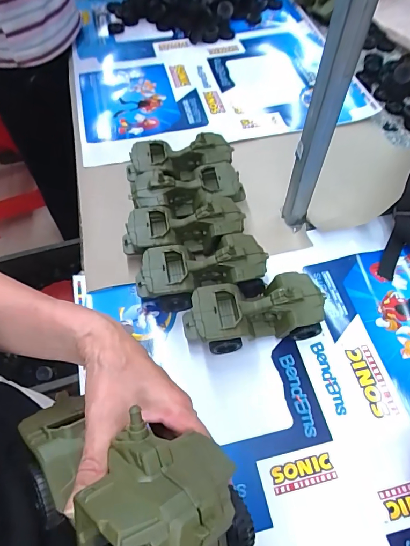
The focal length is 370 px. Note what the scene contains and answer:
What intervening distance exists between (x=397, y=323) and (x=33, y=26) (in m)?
0.933

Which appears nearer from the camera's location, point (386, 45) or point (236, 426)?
point (236, 426)

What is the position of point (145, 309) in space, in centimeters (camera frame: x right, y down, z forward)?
(-9.2, 5.6, 56.6)

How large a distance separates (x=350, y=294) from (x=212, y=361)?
0.234 m

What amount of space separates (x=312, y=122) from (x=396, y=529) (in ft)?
1.633

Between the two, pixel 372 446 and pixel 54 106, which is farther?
pixel 54 106

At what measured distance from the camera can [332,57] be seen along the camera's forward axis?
410 millimetres

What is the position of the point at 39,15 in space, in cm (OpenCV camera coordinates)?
(-36.2, -56.6, 81.1)

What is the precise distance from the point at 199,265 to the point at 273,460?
0.268 meters

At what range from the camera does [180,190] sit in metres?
0.609

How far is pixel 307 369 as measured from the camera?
51.3 cm

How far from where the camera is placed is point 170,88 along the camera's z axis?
0.826 metres

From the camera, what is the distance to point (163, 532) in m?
0.170

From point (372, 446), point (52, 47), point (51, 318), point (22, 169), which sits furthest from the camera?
point (22, 169)

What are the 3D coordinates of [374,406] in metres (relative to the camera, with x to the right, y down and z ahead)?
(0.220, 0.174, 0.480)

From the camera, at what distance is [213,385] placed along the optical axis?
1.705ft

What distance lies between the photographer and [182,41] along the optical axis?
3.175 ft

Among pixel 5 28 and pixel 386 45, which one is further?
pixel 386 45

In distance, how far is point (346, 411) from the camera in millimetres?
480

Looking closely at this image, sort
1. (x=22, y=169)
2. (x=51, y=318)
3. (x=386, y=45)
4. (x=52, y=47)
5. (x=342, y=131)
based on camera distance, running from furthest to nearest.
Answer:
(x=22, y=169) > (x=386, y=45) > (x=52, y=47) > (x=342, y=131) > (x=51, y=318)

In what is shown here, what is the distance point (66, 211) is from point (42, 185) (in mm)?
114

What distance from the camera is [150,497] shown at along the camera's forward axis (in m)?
0.182

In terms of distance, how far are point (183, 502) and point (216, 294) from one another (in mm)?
333
